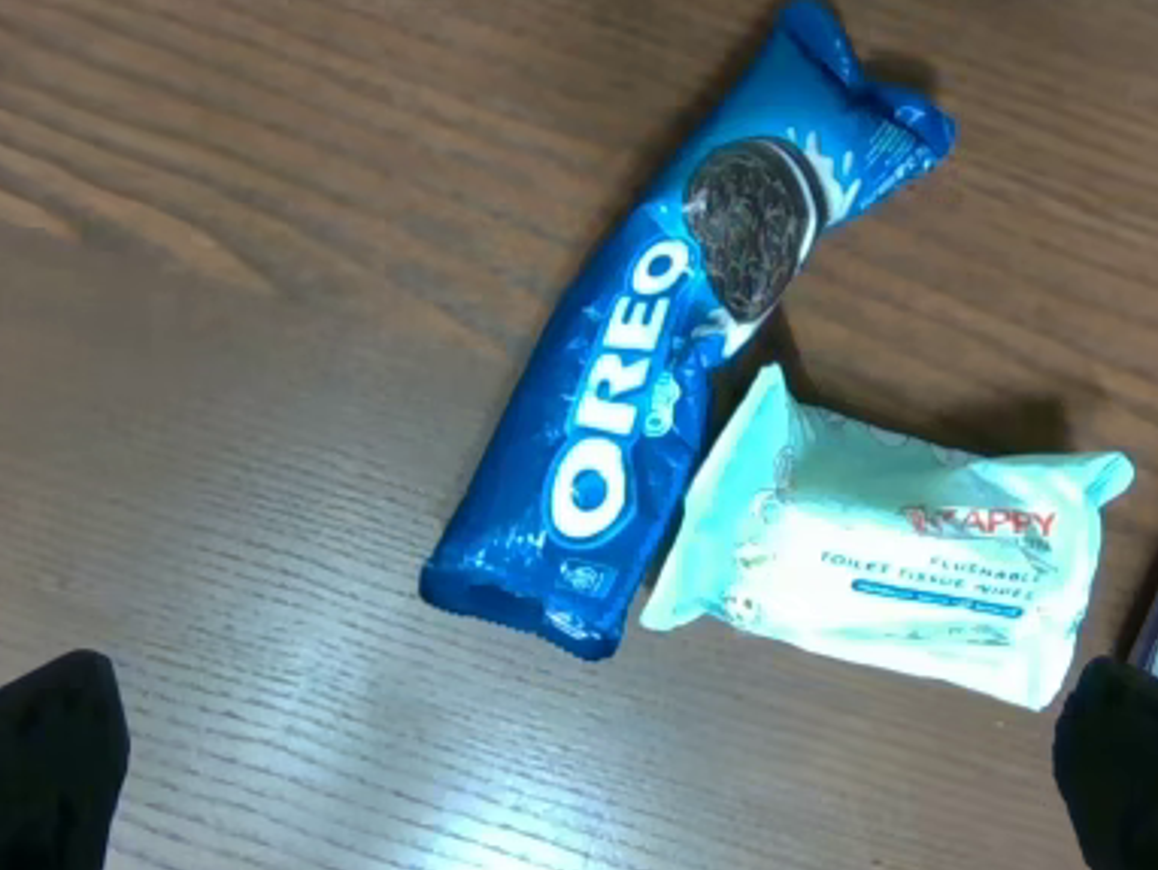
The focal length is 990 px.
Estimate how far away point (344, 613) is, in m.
0.298
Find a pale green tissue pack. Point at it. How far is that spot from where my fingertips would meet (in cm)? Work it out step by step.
Where the fingertips would meet: pixel (579, 711), depth ≈ 9.5 cm
Pale green tissue pack: pixel (877, 547), depth ≈ 26.1 cm
Forward = object depth - fingertip depth = 26.1 - 9.5 = 16.6 cm
Right of the fingertips ≈ 7.7 cm
Down from the fingertips ≈ 1.5 cm
Distance = √(forward² + right² + down²) = √(16.6² + 7.7² + 1.5²) = 18.4 cm
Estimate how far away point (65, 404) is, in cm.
29.2
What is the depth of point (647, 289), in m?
0.266
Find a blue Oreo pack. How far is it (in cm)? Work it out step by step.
Location: (816, 137)
Edges: (491, 621), (859, 68)
Size in pixels = √((859 - 491)² + (621 - 68)²) = 664 px
Actual size ≈ 18.7 cm
Distance = focal length × actual size / size in pixels = 990 × 18.7 / 664 = 27.9 cm
